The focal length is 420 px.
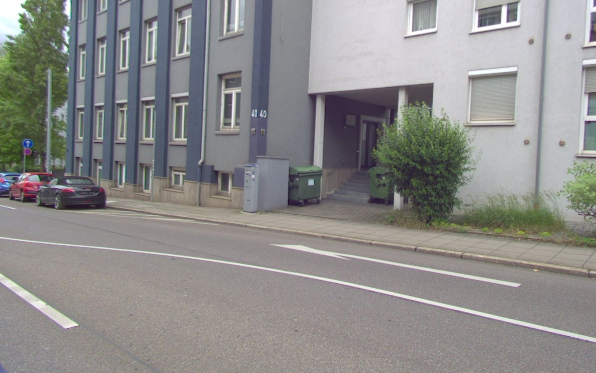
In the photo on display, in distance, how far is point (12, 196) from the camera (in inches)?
909

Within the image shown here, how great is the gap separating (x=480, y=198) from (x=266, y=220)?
6.44 meters

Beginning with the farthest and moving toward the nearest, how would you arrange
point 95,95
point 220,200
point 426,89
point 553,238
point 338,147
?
point 95,95, point 338,147, point 220,200, point 426,89, point 553,238

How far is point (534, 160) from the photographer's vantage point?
433 inches

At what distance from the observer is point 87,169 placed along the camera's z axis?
26014 millimetres

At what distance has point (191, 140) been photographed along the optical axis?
1799 centimetres

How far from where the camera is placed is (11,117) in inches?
1468

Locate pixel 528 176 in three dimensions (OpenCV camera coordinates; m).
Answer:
(6.37, -0.26, 11.16)

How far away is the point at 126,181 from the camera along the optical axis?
22.4m

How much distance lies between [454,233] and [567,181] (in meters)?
3.56

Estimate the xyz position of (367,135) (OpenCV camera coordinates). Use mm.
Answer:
(3504, -2463, 20575)

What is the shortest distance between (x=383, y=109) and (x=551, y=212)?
12275mm

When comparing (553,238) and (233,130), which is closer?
(553,238)

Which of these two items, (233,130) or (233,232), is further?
(233,130)

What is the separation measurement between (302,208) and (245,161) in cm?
279

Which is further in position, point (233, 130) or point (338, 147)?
point (338, 147)

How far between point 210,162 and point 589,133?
1318cm

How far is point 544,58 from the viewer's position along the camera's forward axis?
1073 centimetres

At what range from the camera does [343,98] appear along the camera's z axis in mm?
18577

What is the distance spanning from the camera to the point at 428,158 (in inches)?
392

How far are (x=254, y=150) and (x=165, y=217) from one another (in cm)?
390

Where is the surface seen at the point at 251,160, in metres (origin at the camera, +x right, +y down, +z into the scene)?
(-1.67, -0.94, 15.25)

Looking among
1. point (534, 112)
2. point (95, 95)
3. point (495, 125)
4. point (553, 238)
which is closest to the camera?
point (553, 238)
